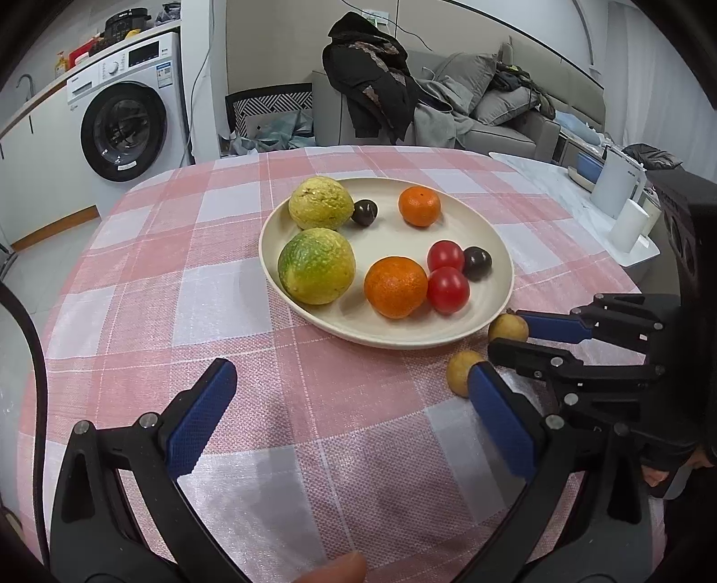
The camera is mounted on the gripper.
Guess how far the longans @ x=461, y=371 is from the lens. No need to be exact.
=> About 138mm.
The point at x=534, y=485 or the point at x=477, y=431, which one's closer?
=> The point at x=534, y=485.
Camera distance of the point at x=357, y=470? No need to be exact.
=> About 117mm.
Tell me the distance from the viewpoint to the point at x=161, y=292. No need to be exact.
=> About 181mm.
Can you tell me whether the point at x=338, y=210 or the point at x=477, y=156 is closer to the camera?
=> The point at x=338, y=210.
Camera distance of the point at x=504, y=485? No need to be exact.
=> About 109mm.
